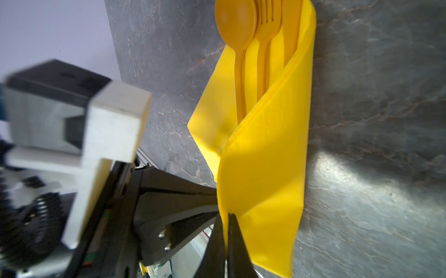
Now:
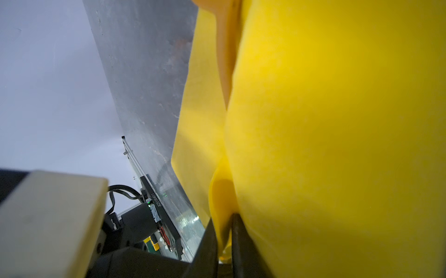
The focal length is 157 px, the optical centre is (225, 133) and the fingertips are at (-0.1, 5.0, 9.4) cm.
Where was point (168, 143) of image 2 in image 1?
[184, 120]
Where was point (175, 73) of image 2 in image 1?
[193, 75]
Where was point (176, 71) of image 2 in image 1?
[194, 73]
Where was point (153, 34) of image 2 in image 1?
[182, 55]
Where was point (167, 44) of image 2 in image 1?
[190, 60]
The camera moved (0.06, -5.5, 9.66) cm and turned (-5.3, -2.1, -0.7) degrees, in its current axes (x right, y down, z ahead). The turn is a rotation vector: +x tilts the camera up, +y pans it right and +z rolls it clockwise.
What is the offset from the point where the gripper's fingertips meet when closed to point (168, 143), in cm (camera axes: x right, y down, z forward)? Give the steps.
Match in image 1: (184, 120)
Lens distortion: small
Without the rotation = (184, 120) rotated by (5.3, 2.1, 0.7) degrees = (190, 105)
Disparity in y = 105 − 143 = -38 px
Pixels from centre = 105 − 133 = -28 px
Depth = (focal length × move down − pixels from centre × move ahead) / disparity = (157 × (-5.5) − (-28) × 9.66) / (-38) = (-863.5 − (-270.48)) / (-38) = -593.02 / (-38) = 15.6 cm
Right of the camera = (x − centre x) × depth / focal length = (168 − 225) × 15.6 / 157 = -5.7 cm
Down from the camera = (y − centre y) × depth / focal length = (143 − 133) × 15.6 / 157 = 1.0 cm
From the fingertips = (right, down, depth) − fingertips = (-5.7, 1.0, 15.6) − (-0.1, 5.0, 9.4) = (-5.6, -4.0, 6.2) cm
Between the fingers? no
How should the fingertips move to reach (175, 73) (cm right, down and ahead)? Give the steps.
Match in image 1: (193, 75)
Lens distortion: small
Without the rotation = (193, 75) rotated by (5.3, 2.1, 0.7) degrees = (199, 58)
Disparity in x = 199 − 175 = 24 px
Pixels from centre = 199 − 225 = -26 px
Depth = (focal length × move right − pixels from centre × move ahead) / disparity = (157 × 0.06 − (-26) × 9.66) / 24 = (9.42 − (-251.16)) / 24 = 260.58 / 24 = 10.9 cm
Right of the camera ≈ -3.5 cm
Down from the camera ≈ -3.9 cm
From the fingertips = (right, down, depth) − fingertips = (-3.5, -3.9, 10.9) − (-0.1, 5.0, 9.4) = (-3.4, -8.9, 1.5) cm
Between the fingers? no
